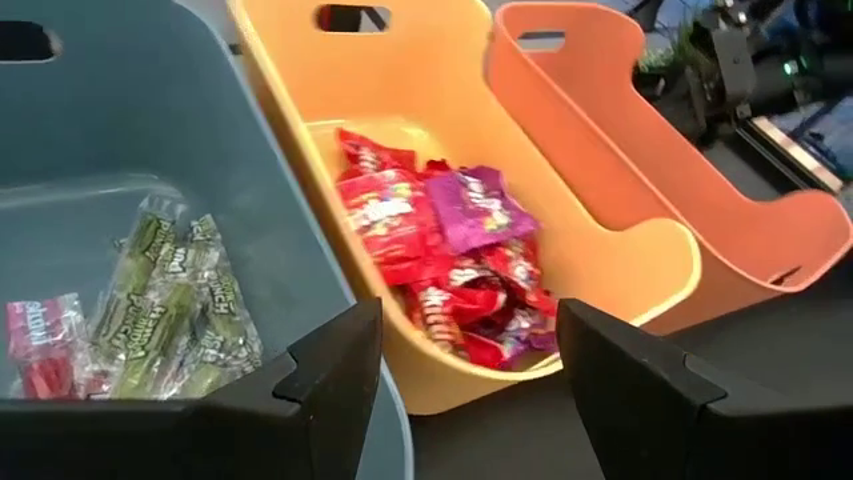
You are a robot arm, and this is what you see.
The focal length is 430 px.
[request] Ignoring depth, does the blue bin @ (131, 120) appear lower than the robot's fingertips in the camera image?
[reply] no
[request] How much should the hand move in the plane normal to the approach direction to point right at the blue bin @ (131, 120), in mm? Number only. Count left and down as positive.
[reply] 179, -39
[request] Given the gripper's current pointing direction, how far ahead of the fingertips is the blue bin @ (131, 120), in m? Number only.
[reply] 0.15
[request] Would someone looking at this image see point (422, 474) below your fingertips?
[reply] yes
